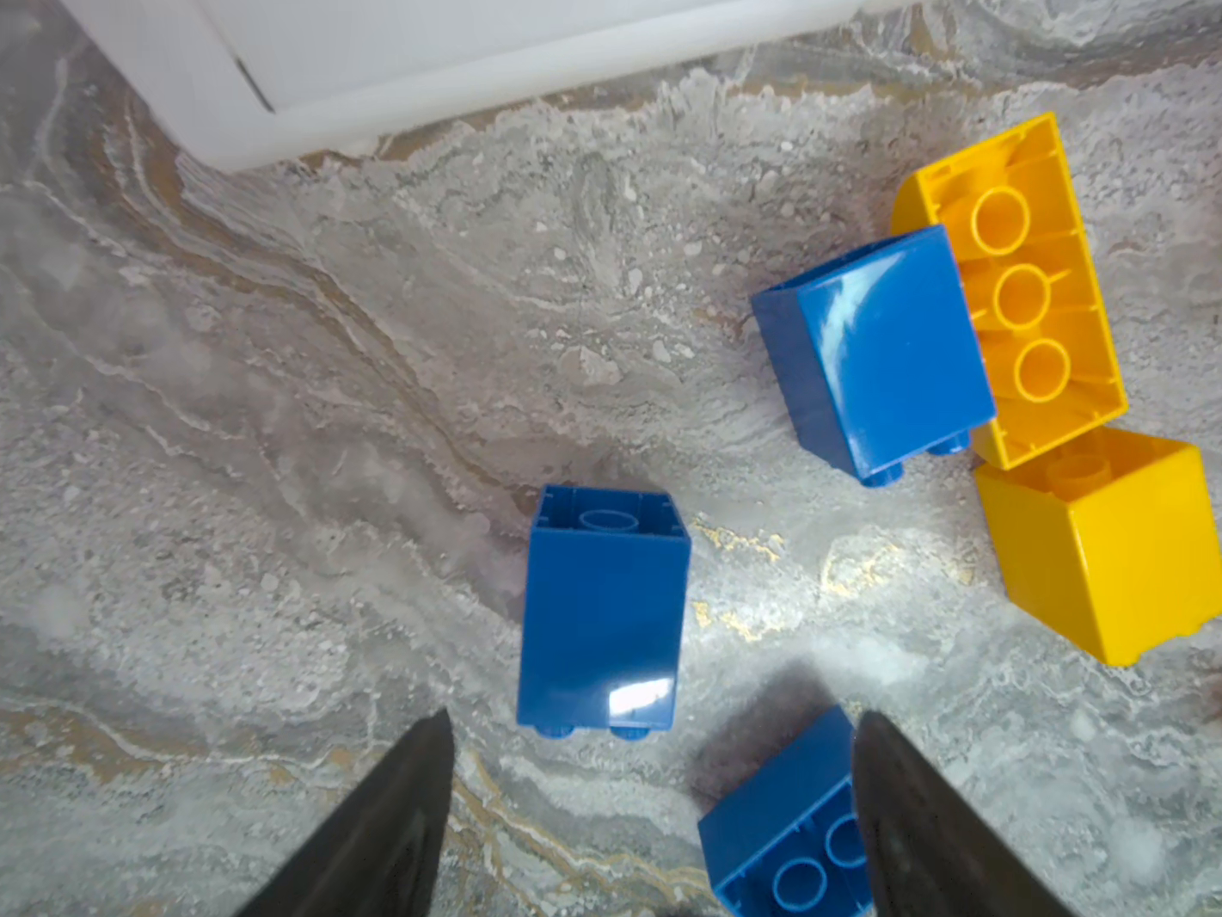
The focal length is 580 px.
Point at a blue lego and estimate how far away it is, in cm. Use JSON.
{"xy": [611, 539], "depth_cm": 11.5}
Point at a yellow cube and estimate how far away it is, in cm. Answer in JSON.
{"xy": [1098, 518], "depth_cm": 12.4}
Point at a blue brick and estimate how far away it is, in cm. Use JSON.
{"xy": [782, 844], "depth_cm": 14.2}
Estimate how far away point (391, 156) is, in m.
0.127
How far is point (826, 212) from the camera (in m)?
0.140
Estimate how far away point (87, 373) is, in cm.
12.6
